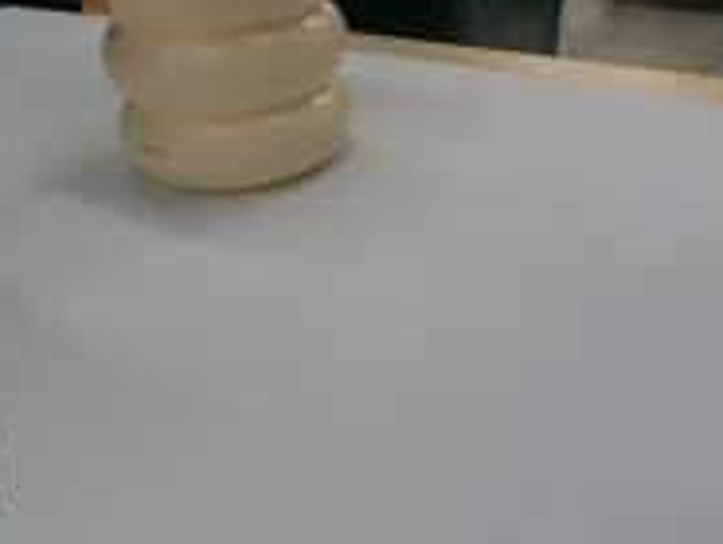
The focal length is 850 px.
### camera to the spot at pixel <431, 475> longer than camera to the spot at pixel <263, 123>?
no

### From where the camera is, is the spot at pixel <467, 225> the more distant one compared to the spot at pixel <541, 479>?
yes

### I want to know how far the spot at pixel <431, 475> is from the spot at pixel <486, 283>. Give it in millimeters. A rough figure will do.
93

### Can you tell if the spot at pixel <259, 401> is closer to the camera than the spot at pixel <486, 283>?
yes

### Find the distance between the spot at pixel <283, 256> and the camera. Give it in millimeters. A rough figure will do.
309

